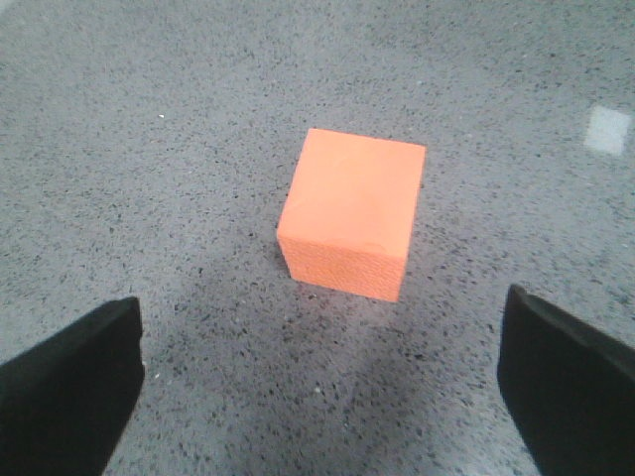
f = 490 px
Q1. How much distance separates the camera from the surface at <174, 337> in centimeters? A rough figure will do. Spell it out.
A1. Twenty-seven centimetres

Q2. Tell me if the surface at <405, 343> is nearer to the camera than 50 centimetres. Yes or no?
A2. Yes

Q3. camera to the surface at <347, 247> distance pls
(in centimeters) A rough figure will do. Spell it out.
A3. Twenty-two centimetres

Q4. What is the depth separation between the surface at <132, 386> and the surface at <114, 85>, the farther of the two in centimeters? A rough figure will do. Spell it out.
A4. Twenty-six centimetres

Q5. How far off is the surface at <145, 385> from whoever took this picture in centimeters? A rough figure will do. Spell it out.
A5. Twenty-six centimetres

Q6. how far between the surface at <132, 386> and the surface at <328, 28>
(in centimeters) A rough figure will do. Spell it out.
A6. Thirty-two centimetres

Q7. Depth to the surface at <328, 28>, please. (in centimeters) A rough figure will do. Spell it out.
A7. Thirty-six centimetres

